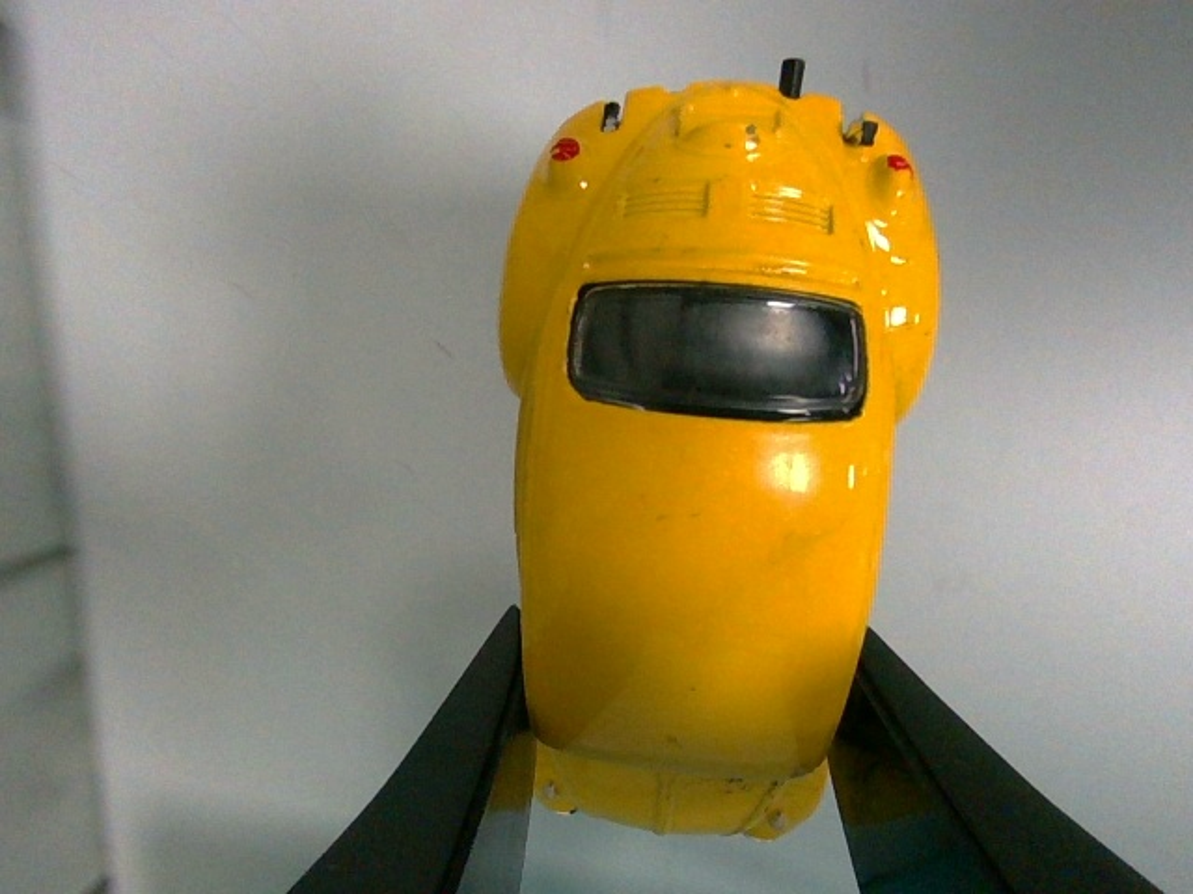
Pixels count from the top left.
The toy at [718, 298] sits 6.9 cm from the camera.
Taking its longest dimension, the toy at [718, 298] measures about 8.8 cm.
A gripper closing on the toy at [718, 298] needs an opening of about 3.7 cm.
